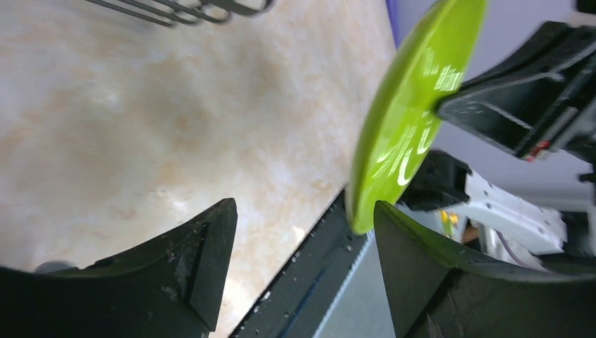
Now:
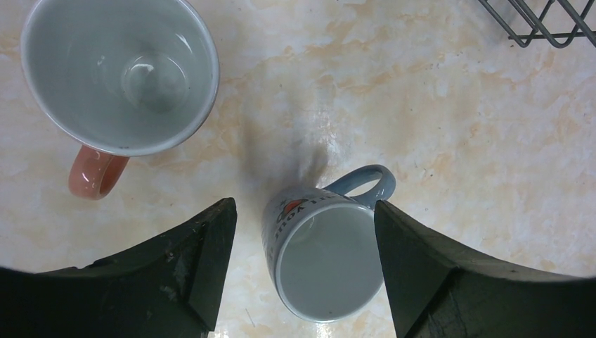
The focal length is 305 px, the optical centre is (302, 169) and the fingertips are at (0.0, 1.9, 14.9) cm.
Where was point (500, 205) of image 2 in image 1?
[250, 168]
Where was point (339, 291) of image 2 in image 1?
out of view
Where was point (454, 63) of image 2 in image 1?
[110, 71]
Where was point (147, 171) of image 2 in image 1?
out of view
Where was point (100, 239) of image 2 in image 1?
out of view
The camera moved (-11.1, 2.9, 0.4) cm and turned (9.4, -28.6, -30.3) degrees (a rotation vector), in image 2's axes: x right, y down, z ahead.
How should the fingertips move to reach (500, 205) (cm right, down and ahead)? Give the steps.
Same point in image 1: (250, 168)
Lens distortion: small
With the camera's turn undone = (250, 168) rotated by (-9.4, 28.6, 30.3) degrees = (394, 232)
Parallax in x = 394 − 500 = -106 px
Pixels from centre = 394 − 302 = 92 px
Depth = (focal length × move right − pixels from centre × move ahead) / parallax = (305 × (-11.1) − 92 × 0.4) / (-106) = (-3385.5 − 36.8) / (-106) = -3422.3 / (-106) = 32.3 cm
Right of the camera ≈ 21.1 cm
Down from the camera ≈ 3.9 cm
From the fingertips = (right, down, depth) − fingertips = (21.1, 3.9, 32.3) − (0.0, 1.9, 14.9) = (21.1, 2.0, 17.4) cm
Would the fingertips close on that exact spot? no
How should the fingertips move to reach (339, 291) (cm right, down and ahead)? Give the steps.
Same point in image 1: out of view, so can't triangulate
Depth ≈ 18.2 cm
Right of the camera = (x − centre x) × depth / focal length = (339 − 302) × 18.2 / 305 = 2.2 cm
Down from the camera = (y − centre y) × depth / focal length = (291 − 169) × 18.2 / 305 = 7.3 cm
From the fingertips = (right, down, depth) − fingertips = (2.2, 7.3, 18.2) − (0.0, 1.9, 14.9) = (2.2, 5.4, 3.3) cm
Would the fingertips close on that exact spot? no
